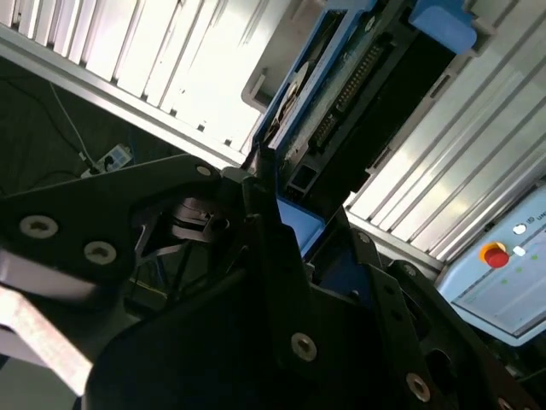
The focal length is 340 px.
[INFO] closer to viewer pixel (401, 226) vs pixel (28, 207): pixel (28, 207)
[INFO] pixel (155, 149) z-depth: 134.6 cm
[INFO] pixel (429, 301) depth: 10.6 cm
[INFO] nearest pick (pixel (194, 32), pixel (252, 190)): pixel (252, 190)
[INFO] pixel (486, 193) distance from lens: 48.8 cm
[INFO] point-to-point distance pixel (401, 226)–pixel (194, 32): 39.4 cm
